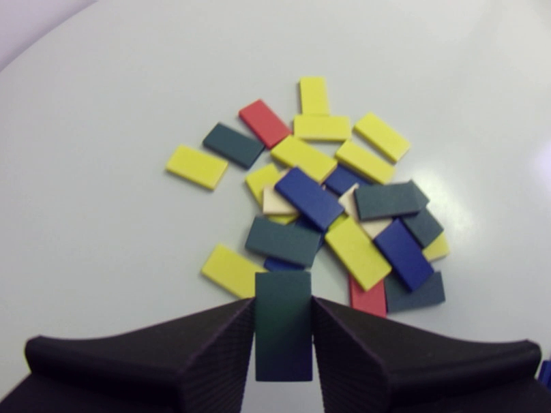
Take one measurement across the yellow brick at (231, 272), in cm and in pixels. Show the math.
Actual size ≈ 2.3 cm
Endpoints: (223, 288), (242, 256)
Apparent size = √((242 − 223)² + (288 − 256)²) = 37 px
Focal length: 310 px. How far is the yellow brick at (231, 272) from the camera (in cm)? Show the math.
Distance = focal length × actual size ÷ apparent size = 310 × 2.3 ÷ 37 = 19.3 cm
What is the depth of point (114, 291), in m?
0.186
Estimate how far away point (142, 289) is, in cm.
18.6
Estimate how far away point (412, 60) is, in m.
0.252
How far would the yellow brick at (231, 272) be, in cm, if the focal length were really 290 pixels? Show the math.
Distance = focal length × actual size ÷ apparent size = 290 × 2.3 ÷ 37 = 18.0 cm
